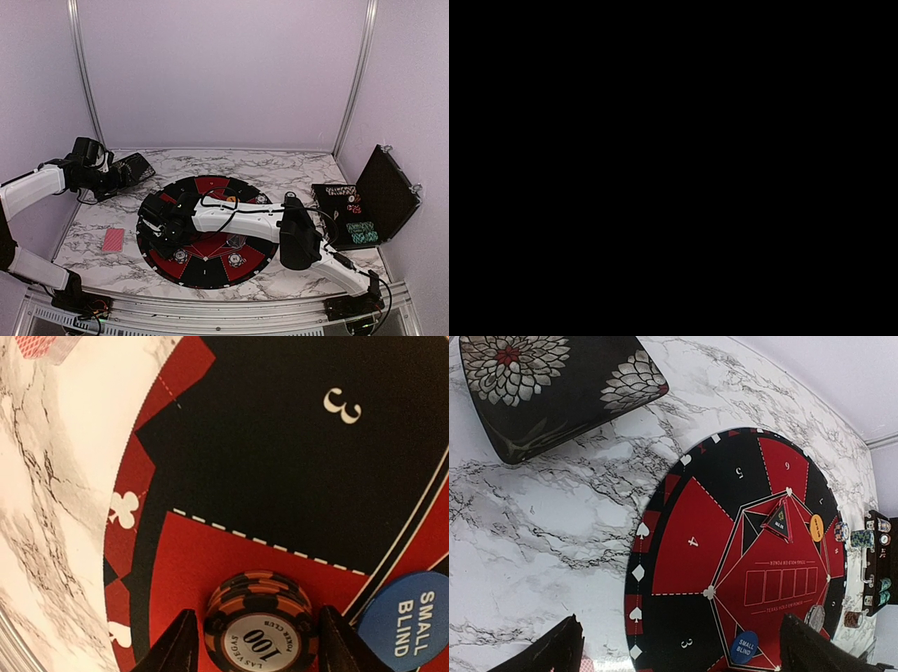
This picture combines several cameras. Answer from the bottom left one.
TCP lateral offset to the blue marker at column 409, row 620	Right 5.9 centimetres.
